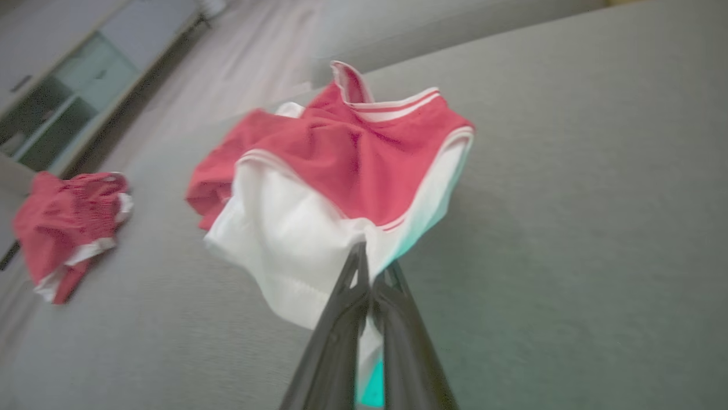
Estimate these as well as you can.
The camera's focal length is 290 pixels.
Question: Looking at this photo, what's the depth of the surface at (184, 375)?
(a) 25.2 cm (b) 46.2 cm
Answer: a

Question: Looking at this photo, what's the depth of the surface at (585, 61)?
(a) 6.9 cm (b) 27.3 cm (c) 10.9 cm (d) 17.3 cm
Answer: b

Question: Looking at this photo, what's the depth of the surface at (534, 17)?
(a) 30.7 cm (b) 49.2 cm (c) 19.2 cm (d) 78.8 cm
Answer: b

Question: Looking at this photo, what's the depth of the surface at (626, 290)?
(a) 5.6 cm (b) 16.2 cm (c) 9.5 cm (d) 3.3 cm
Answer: b

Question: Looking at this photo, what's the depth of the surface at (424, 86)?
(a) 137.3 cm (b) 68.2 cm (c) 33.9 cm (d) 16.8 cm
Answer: c

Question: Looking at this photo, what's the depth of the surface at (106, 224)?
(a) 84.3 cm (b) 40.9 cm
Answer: b

